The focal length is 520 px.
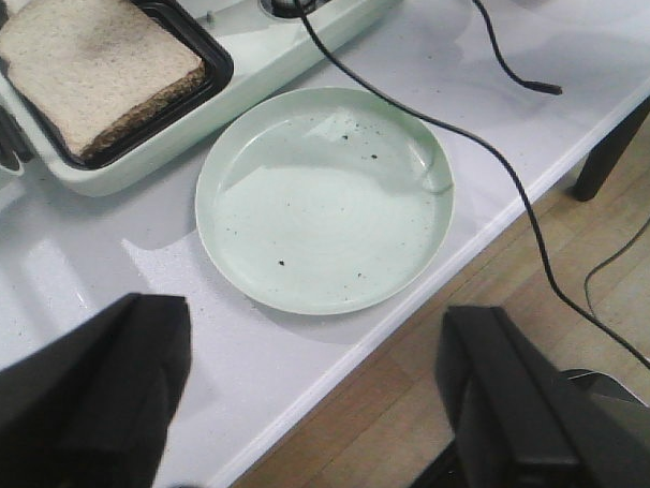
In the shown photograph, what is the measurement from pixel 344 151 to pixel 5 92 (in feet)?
0.81

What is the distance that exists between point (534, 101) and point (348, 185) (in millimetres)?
165

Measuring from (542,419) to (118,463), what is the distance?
0.199 feet

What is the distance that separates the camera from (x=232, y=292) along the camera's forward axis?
1.221 ft

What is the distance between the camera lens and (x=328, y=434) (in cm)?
105.9

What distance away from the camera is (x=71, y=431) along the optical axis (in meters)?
0.08

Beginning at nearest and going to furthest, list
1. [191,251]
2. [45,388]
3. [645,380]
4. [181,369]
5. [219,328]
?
[45,388], [181,369], [219,328], [191,251], [645,380]

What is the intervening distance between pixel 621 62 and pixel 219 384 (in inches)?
15.64

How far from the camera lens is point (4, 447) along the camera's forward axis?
0.07 meters

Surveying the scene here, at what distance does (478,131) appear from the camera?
0.41m

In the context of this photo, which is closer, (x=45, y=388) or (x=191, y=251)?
(x=45, y=388)

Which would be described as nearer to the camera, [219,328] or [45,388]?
[45,388]

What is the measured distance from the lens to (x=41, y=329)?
0.37 meters

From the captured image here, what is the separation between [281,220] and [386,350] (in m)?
0.79

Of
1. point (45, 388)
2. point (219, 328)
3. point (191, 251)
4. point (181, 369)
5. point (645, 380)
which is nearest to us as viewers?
point (45, 388)

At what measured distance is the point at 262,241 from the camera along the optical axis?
1.240 ft

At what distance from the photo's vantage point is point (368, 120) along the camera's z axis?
41.2cm

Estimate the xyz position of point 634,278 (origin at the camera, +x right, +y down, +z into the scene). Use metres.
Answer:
(0.651, 0.071, 1.128)

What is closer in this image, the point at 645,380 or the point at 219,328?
the point at 219,328

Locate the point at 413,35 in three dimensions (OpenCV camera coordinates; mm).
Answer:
(77, -181, 452)

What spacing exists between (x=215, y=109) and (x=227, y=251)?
10.2 centimetres

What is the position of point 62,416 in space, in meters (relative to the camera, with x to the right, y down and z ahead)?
(-0.037, 0.024, 0.076)

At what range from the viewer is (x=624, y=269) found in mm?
1137
